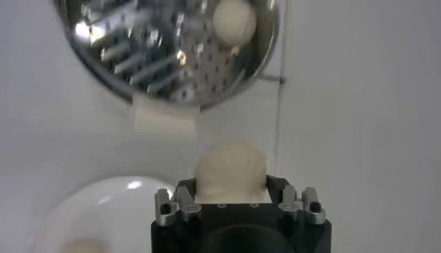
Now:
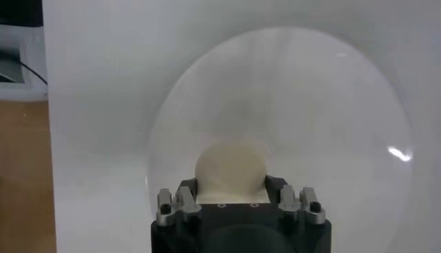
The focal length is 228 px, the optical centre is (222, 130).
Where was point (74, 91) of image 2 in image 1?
out of view
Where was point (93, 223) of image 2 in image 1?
out of view
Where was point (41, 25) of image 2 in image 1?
out of view
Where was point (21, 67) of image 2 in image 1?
out of view
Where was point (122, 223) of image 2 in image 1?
out of view
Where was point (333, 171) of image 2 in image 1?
out of view
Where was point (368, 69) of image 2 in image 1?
hidden
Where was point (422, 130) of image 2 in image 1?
hidden
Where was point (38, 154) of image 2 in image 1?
out of view
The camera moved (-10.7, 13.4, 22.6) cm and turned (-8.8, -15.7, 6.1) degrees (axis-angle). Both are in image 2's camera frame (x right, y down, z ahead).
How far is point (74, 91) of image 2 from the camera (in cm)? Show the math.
Same point in image 1: out of view, so can't triangulate
Depth ~ 24.0 cm
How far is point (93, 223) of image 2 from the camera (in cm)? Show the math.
Same point in image 1: out of view, so can't triangulate
Depth ~ 25.2 cm
